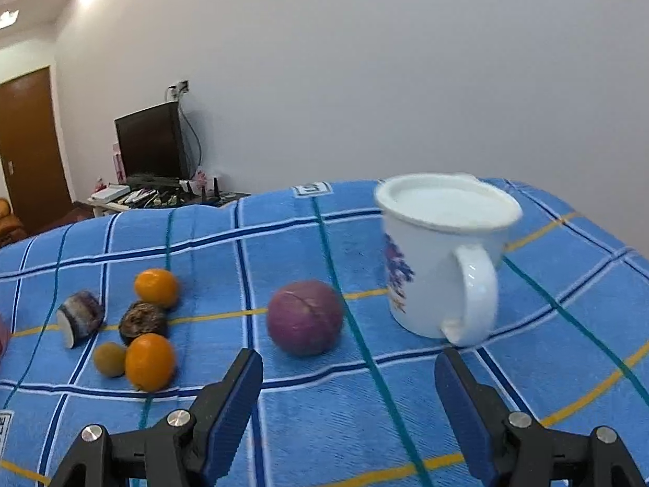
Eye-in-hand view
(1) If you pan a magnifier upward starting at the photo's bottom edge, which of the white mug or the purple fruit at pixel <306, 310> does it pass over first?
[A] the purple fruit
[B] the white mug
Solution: A
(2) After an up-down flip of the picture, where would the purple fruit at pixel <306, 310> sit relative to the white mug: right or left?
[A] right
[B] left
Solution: B
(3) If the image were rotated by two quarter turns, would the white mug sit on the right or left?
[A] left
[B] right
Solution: A
